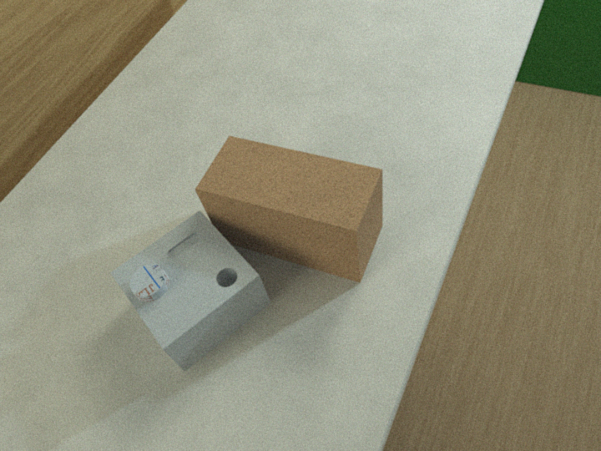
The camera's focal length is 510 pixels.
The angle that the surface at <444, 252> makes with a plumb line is 89 degrees.
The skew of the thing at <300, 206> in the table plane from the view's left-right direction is 23 degrees.
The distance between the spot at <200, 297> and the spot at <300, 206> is 13 centimetres.
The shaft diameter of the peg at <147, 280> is 4 centimetres.
